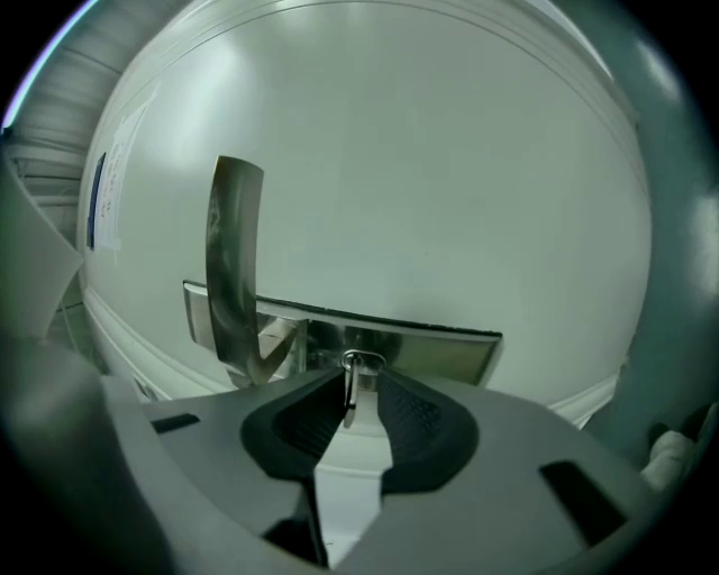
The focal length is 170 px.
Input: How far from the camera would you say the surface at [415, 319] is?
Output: Roughly 132 millimetres from the viewpoint.
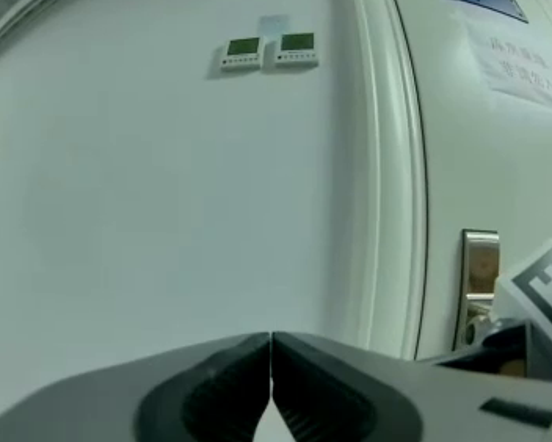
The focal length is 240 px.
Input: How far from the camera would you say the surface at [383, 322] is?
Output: Roughly 306 millimetres from the viewpoint.
